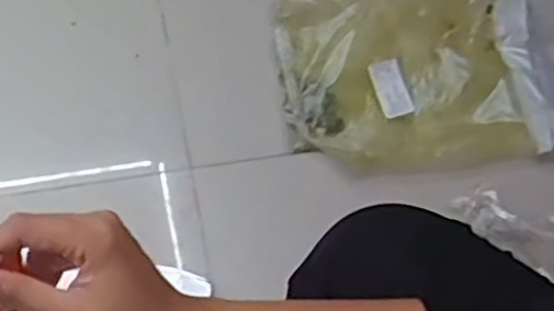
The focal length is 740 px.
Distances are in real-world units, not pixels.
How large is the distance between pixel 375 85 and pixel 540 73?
0.525 ft

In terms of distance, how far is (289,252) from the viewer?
2.206ft

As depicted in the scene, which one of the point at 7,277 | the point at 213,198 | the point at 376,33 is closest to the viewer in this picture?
the point at 7,277

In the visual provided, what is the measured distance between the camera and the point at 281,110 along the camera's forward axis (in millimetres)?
744

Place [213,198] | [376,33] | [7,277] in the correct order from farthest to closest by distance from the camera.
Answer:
[376,33] > [213,198] > [7,277]

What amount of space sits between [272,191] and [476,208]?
0.628 feet

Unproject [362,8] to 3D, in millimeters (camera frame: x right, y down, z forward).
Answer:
(87, -151, 764)

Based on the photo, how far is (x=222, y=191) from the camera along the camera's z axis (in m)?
0.695

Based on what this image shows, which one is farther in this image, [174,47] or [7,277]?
[174,47]

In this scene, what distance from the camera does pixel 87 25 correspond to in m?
0.771

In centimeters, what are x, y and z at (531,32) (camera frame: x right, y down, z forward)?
(26.9, -13.1, 80.6)

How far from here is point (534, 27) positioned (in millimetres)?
814

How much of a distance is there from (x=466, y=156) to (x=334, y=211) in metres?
0.143

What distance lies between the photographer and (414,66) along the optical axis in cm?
76.7

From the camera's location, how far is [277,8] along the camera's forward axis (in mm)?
779

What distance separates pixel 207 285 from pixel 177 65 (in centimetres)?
24.7

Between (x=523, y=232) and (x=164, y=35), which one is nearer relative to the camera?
(x=523, y=232)

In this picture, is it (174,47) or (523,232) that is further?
(174,47)

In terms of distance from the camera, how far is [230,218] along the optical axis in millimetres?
684

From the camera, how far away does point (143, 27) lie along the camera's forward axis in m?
0.775

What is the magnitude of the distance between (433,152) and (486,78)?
104 mm

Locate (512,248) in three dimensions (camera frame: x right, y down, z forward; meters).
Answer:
(0.218, 0.086, 0.700)

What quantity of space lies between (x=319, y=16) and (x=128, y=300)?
0.463 metres
